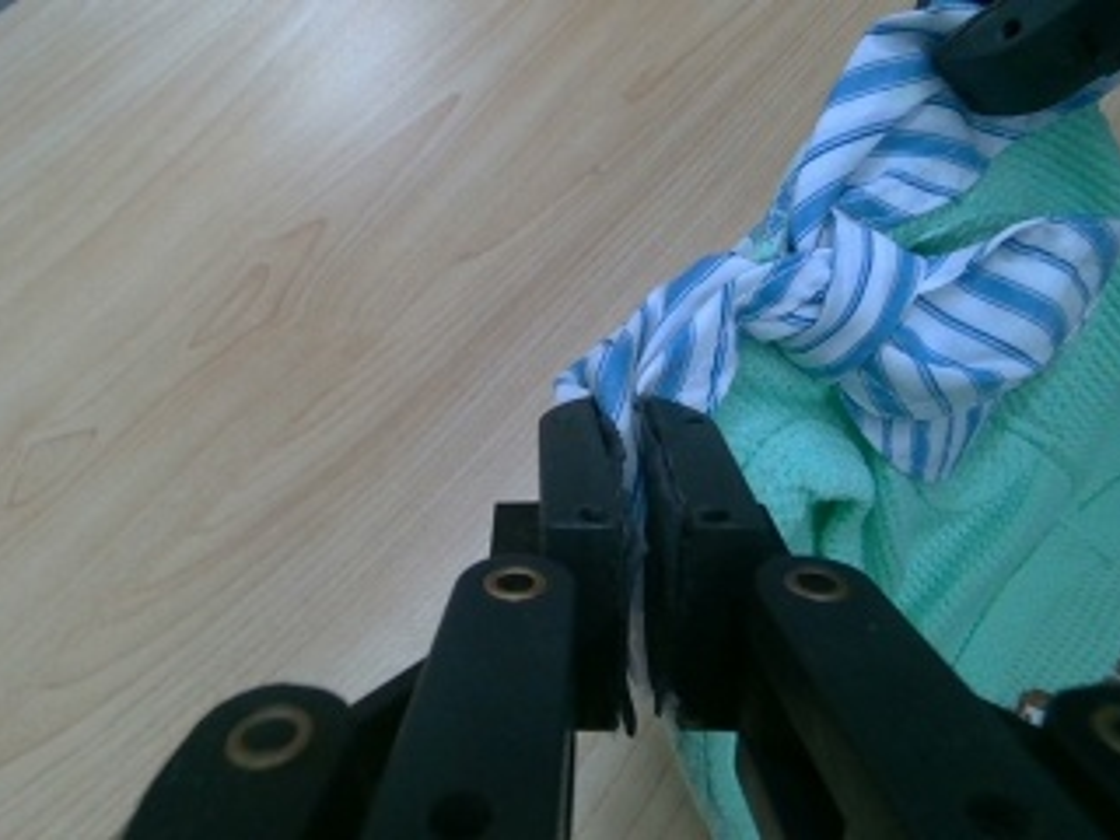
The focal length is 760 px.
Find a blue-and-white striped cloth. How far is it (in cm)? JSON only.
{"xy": [922, 327], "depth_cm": 11.0}
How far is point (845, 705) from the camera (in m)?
0.054
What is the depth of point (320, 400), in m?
0.231
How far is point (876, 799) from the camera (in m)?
0.048
